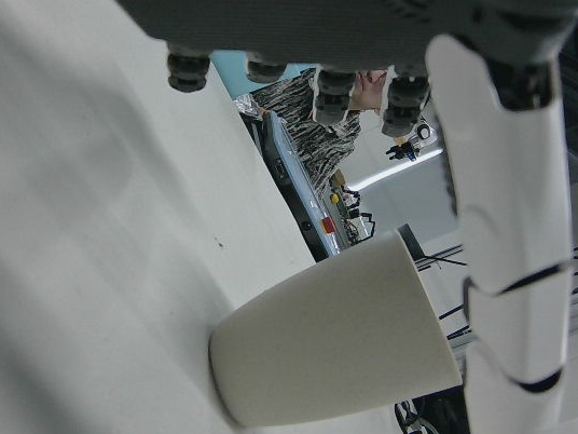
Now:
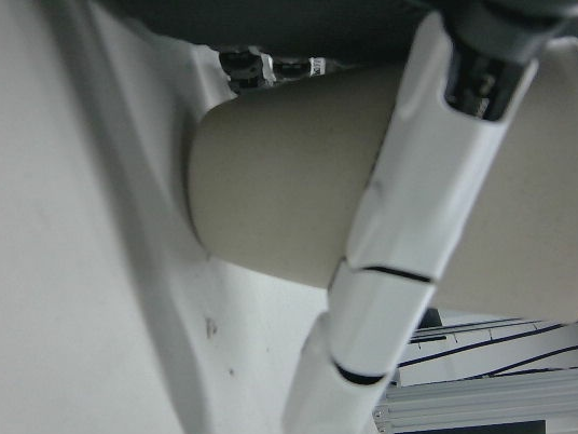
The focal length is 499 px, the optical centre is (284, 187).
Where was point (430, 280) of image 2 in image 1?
on the gripper
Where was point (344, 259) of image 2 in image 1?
on the gripper
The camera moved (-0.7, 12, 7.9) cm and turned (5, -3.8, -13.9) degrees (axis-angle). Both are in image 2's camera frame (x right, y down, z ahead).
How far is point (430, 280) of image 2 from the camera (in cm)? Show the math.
Match in image 1: it moves with the camera, so can't triangulate
Depth ≈ 8.8 cm
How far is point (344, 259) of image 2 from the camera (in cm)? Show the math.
Match in image 1: it moves with the camera, so can't triangulate
Depth ≈ 9.9 cm
